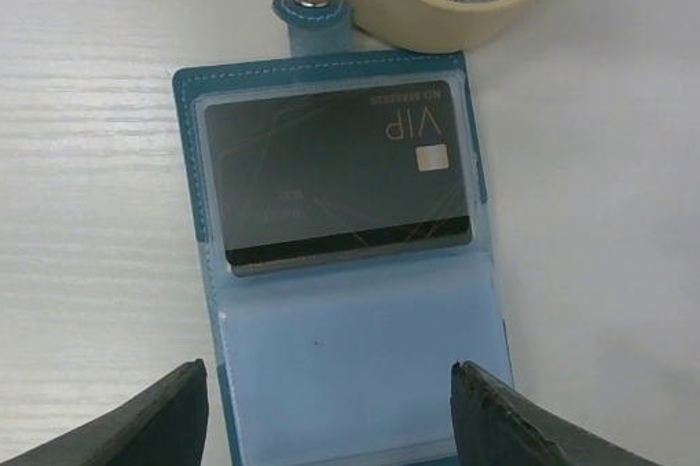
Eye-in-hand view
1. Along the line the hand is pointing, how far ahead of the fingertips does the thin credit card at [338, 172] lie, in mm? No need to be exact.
80 mm
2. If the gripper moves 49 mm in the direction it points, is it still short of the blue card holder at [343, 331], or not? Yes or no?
no
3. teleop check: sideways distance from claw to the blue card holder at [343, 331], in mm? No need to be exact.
right: 5 mm
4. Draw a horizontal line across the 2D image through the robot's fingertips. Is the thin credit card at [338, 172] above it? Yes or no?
yes
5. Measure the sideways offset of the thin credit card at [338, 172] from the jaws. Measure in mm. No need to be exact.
right: 3 mm
